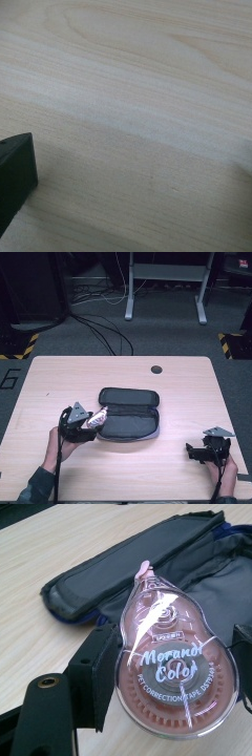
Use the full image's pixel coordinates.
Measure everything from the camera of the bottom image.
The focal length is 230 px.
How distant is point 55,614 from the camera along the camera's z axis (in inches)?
9.23

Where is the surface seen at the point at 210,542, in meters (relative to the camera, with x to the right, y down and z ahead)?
(0.098, -0.102, 0.253)

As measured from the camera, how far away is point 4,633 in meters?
0.258

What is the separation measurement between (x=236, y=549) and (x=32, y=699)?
0.914 feet

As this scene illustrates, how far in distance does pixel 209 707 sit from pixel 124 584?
0.164 m

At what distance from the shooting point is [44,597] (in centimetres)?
25.3

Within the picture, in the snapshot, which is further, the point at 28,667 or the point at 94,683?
the point at 28,667

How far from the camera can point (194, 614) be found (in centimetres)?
10.1

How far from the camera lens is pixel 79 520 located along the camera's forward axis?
385 mm

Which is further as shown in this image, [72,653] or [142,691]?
[72,653]

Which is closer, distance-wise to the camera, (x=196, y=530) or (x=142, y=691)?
(x=142, y=691)

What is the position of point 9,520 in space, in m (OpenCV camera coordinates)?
(-0.714, -0.679, 1.510)

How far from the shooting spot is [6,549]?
359mm

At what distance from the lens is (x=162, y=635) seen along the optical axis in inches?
3.74

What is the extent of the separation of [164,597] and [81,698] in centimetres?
6.1

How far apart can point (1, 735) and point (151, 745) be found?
125mm

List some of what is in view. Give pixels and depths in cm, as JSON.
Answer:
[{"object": "pink correction tape", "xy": [177, 672], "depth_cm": 8.6}]

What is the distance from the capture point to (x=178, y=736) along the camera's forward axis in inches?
3.11
